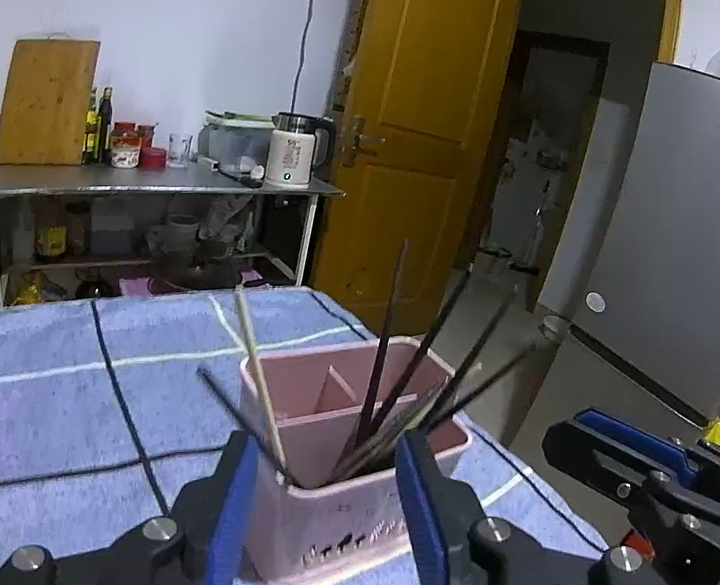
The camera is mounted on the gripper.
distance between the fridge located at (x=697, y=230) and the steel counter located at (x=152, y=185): 142.9cm.
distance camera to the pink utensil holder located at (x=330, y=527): 25.8cm.
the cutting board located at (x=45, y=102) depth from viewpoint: 112.5cm.
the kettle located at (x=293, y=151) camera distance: 134.7cm.
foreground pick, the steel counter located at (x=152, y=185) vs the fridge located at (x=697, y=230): The fridge.
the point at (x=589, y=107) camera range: 260.3cm.
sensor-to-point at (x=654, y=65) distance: 87.7cm.
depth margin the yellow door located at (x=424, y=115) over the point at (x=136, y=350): 123.9cm.
